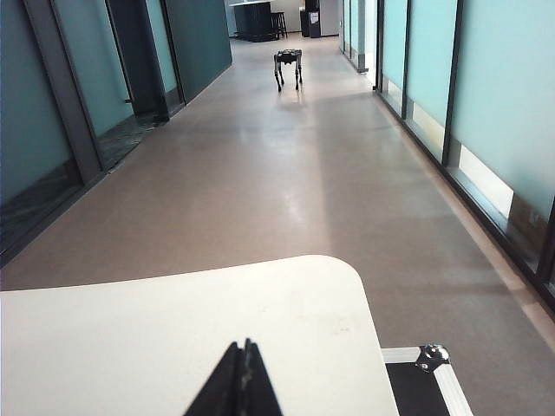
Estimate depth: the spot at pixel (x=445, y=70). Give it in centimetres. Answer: Approx. 224.8 centimetres.
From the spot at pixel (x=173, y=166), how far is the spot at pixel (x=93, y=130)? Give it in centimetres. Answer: Approx. 57.4 centimetres.
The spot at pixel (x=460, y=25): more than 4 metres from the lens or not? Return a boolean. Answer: False
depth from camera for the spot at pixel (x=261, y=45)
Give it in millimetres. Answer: Approx. 7773 millimetres.
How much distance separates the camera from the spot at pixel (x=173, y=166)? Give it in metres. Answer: Approx. 2.900 metres.
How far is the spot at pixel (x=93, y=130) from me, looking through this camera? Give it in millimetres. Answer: Approx. 2675 millimetres.
